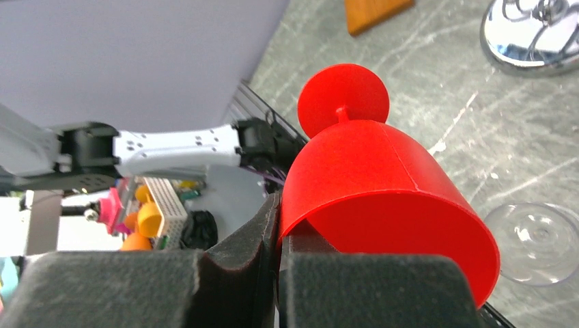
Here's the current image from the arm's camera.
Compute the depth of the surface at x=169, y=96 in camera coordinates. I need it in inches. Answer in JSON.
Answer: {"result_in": 28.5}
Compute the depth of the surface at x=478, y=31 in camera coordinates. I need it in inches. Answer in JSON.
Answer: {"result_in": 16.4}
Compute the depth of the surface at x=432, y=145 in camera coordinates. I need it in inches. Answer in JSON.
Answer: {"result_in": 17.4}
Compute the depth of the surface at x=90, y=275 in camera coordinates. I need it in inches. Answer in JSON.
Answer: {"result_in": 1.2}
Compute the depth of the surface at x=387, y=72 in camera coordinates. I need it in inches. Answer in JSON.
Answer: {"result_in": 20.1}
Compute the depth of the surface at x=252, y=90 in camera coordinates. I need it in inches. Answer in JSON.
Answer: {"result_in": 30.5}
